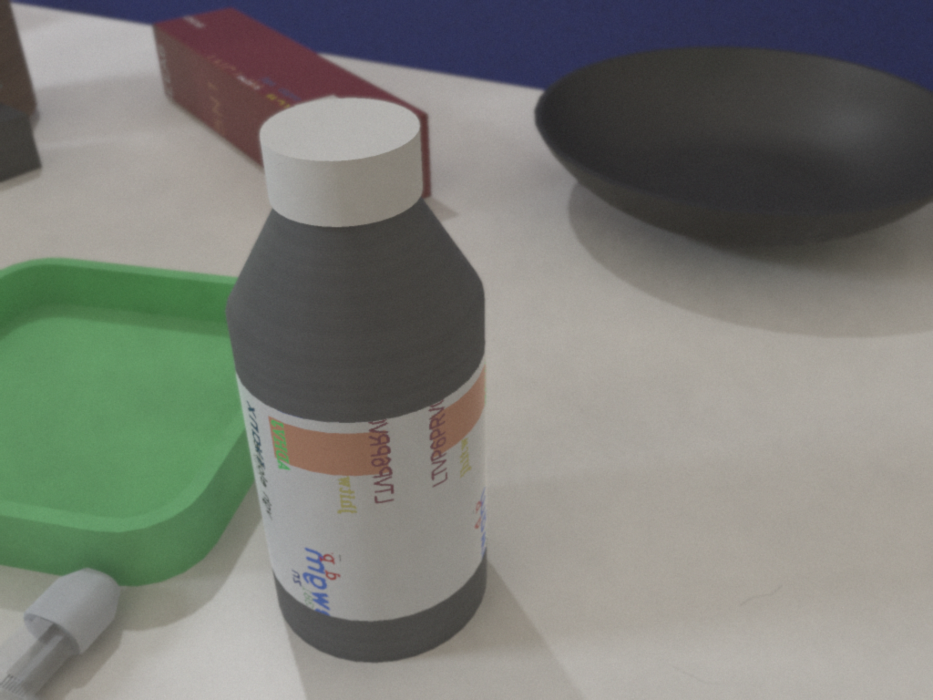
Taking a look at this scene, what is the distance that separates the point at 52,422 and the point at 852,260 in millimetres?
291

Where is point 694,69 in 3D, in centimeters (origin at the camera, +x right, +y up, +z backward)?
(10.9, 13.4, -48.2)

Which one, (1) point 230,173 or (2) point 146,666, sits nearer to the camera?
(2) point 146,666

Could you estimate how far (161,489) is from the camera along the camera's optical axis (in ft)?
0.93

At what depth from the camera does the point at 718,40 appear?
0.69m

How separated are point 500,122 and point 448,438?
1.063 feet

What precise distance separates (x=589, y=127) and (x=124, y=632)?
299mm

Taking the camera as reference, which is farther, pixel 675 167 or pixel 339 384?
pixel 675 167

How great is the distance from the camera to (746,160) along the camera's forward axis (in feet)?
1.49

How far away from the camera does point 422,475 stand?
0.21 metres

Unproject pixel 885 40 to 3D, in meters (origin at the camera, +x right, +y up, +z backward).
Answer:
(0.265, 0.195, -0.638)

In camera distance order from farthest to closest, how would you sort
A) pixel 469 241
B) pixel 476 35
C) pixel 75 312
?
pixel 476 35 → pixel 469 241 → pixel 75 312

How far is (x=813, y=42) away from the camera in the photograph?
0.66 metres

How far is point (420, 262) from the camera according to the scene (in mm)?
193

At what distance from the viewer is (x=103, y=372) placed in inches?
13.00

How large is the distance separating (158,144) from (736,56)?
0.28m

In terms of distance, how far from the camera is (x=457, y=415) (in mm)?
208

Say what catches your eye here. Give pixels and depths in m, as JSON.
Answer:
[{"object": "tray", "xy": [117, 418], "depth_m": 0.310}, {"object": "bottle", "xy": [363, 387], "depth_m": 0.191}]
